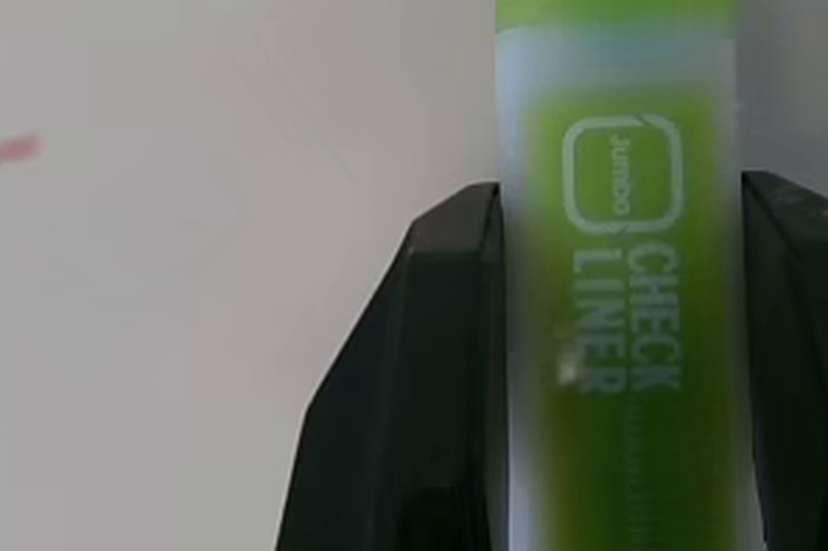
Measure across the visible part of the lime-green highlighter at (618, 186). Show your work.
Actual size ≈ 2.3 cm
Edges: (505, 192), (734, 181)
Size in pixels = sqrt((734 - 505)^2 + (192 - 181)^2) = 229 px
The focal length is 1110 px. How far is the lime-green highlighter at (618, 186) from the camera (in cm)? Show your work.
Depth = focal length * actual size / size in pixels = 1110 * 2.3 / 229 = 11.1 cm
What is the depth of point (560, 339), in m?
0.11
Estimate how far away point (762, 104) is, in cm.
14.5
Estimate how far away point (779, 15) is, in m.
0.14
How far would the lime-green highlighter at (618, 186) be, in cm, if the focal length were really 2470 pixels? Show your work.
Depth = focal length * actual size / size in pixels = 2470 * 2.3 / 229 = 24.8 cm
